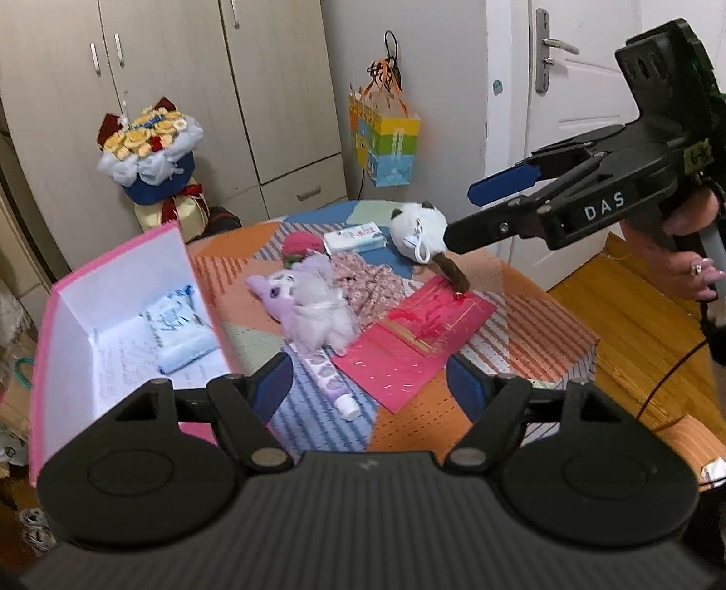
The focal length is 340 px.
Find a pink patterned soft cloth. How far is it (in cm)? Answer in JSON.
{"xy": [374, 289], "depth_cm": 36.9}
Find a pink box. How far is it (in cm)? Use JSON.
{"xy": [96, 355], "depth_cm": 35.0}
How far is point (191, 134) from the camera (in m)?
0.658
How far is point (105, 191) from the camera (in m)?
0.747
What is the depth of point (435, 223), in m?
0.421
